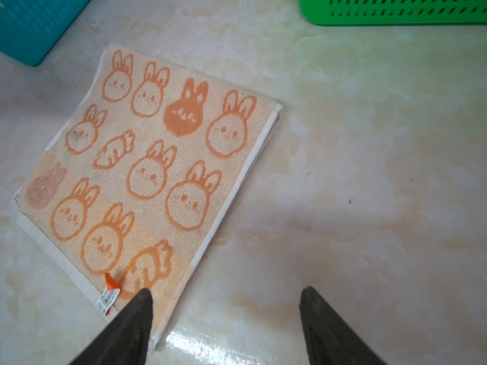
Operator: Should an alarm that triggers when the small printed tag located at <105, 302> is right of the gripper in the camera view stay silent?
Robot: yes
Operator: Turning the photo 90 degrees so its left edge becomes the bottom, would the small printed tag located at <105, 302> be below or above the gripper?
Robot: below
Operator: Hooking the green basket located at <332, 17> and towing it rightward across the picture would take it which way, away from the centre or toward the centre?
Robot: away from the centre
